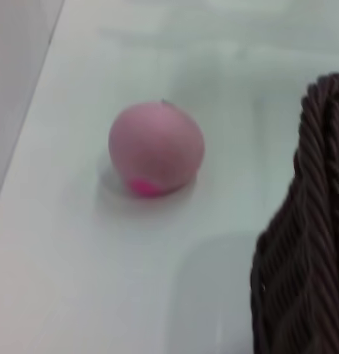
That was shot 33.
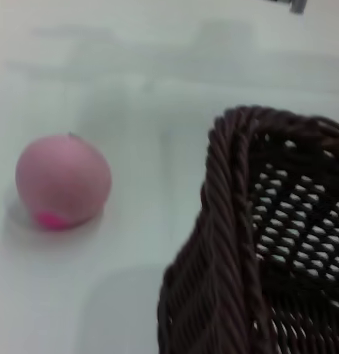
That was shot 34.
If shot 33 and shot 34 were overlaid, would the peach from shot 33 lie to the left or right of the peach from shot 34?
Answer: Right
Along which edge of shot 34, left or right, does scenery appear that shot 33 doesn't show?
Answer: Right
